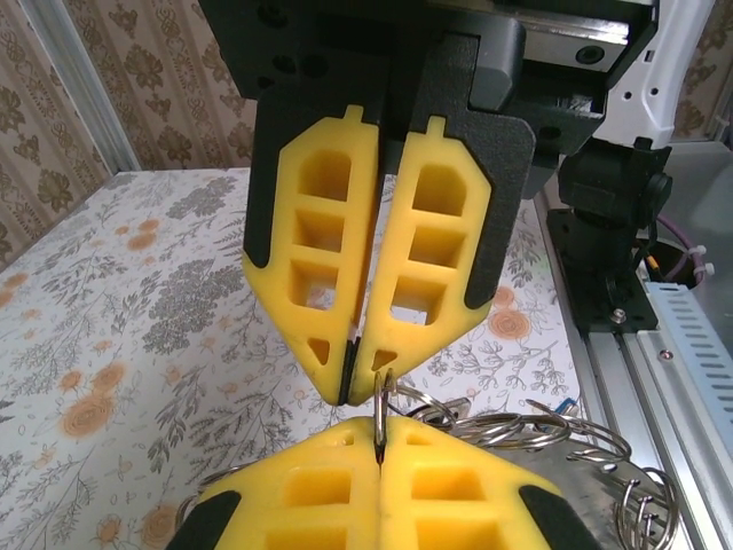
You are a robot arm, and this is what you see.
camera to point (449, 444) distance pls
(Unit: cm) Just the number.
7.7
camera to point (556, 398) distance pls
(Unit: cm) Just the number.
36.7
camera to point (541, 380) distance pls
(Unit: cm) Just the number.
38.1
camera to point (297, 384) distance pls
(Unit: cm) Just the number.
40.5
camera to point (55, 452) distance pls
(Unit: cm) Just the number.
37.6
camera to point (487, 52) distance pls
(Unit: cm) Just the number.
9.1
